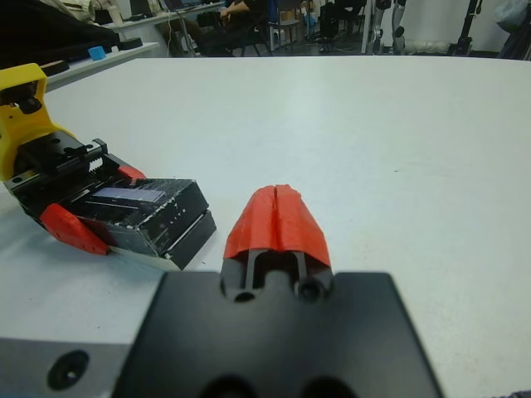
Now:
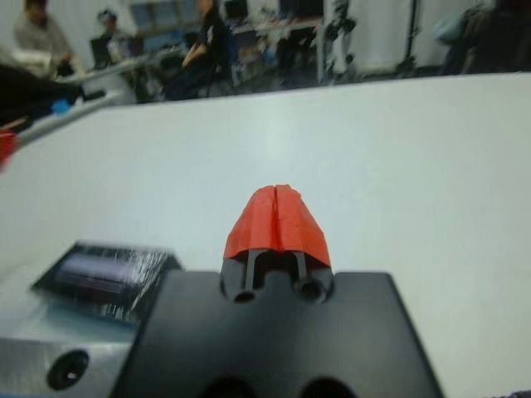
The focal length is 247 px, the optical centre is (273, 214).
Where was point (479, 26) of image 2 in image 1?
out of view
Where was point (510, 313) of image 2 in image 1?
out of view
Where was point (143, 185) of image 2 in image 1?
[172, 137]
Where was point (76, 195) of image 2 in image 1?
[106, 139]
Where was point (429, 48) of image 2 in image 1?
[488, 31]
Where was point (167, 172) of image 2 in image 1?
[195, 127]
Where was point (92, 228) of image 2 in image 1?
hidden
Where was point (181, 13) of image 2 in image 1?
out of view
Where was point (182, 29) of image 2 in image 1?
out of view
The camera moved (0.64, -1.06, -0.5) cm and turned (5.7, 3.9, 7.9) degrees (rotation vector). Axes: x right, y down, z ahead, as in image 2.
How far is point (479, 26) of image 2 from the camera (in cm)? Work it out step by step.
Match in image 1: out of view, so can't triangulate
Depth: about 152.7 cm
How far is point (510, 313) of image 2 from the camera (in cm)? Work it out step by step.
Match in image 1: out of view, so can't triangulate
Depth: about 14.1 cm
